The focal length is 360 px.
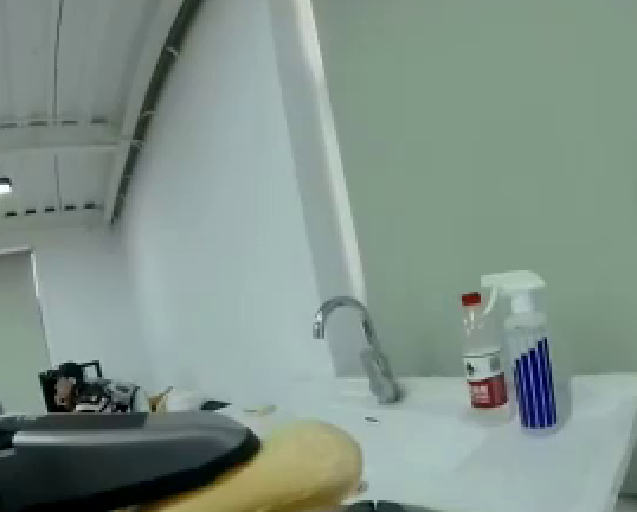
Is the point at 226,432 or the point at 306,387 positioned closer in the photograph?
the point at 226,432

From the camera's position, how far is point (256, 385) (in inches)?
55.84

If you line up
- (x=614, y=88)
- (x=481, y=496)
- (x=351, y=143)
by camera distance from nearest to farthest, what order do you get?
(x=481, y=496)
(x=614, y=88)
(x=351, y=143)

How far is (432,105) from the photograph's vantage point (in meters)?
0.90

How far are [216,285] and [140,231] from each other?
1.75 meters

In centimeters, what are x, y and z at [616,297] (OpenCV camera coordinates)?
(58.5, 6.1, 55.9)

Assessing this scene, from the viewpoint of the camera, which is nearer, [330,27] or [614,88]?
[614,88]

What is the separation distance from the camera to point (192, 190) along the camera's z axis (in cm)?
186.1

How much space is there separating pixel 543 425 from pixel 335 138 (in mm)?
1055

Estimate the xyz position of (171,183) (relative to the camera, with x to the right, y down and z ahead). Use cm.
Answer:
(-89.5, -45.3, 218.4)

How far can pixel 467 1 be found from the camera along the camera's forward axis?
2.597 feet

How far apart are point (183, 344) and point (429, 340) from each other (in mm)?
1793

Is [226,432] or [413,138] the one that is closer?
[226,432]

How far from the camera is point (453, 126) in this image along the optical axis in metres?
0.85

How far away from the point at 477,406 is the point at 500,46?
798mm

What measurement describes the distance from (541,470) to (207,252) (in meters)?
1.65

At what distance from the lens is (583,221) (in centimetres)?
61.5

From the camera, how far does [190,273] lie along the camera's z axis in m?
1.97

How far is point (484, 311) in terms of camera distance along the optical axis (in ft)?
1.59

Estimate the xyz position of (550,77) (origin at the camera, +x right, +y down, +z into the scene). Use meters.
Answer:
(0.475, -0.404, 0.650)

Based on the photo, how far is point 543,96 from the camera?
2.192 feet

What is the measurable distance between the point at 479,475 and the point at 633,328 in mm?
469

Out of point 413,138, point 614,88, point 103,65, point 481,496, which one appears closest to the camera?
point 481,496
